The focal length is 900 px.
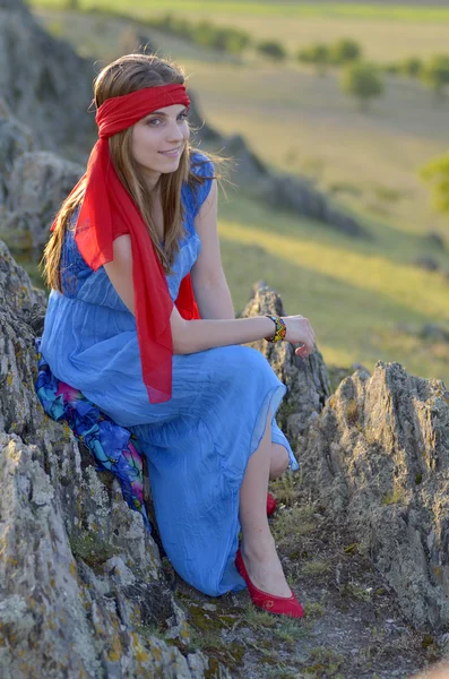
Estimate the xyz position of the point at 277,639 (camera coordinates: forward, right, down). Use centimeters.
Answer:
(479, 28, 159)

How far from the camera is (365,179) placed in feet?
186

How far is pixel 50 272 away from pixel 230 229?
2475cm

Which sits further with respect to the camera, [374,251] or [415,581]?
[374,251]

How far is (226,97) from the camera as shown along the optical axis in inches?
2982

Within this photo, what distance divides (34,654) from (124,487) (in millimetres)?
1510

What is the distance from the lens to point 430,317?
24703mm

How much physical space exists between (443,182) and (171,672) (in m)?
47.4

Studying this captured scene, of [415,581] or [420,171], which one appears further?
[420,171]

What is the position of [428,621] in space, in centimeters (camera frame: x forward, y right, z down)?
(491, 110, 153)

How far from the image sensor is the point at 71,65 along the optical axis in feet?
95.1

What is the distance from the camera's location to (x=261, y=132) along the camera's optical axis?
64375 millimetres

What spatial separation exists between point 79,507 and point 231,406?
0.95m

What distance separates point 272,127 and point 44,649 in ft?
215

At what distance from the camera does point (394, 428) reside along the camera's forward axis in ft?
18.3

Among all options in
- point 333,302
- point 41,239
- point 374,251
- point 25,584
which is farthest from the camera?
point 374,251

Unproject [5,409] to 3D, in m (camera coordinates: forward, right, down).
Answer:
(4.79, -1.16, 0.37)

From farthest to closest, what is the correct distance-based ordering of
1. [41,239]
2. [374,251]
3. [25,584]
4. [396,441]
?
1. [374,251]
2. [41,239]
3. [396,441]
4. [25,584]

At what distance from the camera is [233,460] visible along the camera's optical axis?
482 cm

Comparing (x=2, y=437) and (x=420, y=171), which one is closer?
(x=2, y=437)

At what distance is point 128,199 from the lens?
4.76 metres

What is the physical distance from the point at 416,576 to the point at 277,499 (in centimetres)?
124

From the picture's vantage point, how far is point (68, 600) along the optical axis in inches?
153
